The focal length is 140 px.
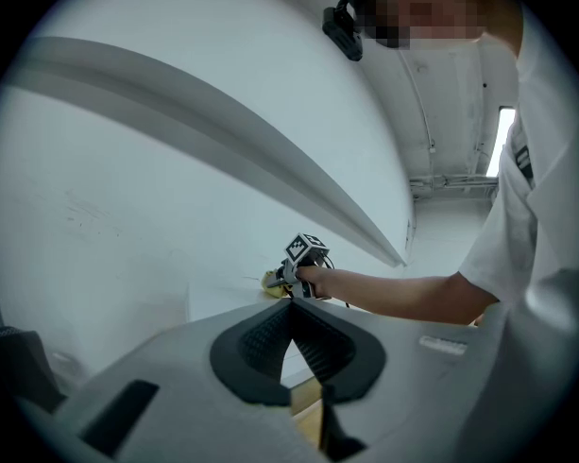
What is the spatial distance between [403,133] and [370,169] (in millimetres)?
1429

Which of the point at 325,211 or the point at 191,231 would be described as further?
the point at 325,211

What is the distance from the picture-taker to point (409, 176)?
205.9cm

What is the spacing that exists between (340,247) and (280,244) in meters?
0.515

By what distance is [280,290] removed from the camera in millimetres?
378

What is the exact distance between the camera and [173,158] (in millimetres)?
355

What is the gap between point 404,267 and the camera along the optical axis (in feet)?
7.829

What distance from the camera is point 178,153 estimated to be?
0.364 meters

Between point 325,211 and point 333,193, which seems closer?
point 333,193

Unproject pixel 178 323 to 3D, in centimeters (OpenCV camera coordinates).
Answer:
(-38.2, 32.1, 36.7)

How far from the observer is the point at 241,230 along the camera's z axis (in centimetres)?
52.3

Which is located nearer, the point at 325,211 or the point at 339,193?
the point at 339,193

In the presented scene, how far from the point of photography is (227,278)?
1.607ft

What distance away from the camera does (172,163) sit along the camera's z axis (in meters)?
0.355

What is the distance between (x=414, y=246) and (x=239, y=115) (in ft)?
11.134

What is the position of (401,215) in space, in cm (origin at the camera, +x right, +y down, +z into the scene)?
(146.7, -20.3, 158.4)

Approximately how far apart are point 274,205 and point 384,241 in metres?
1.262

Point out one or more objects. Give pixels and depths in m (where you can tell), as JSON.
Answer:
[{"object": "point", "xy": [292, 314]}, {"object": "cloth", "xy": [273, 291], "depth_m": 0.387}]
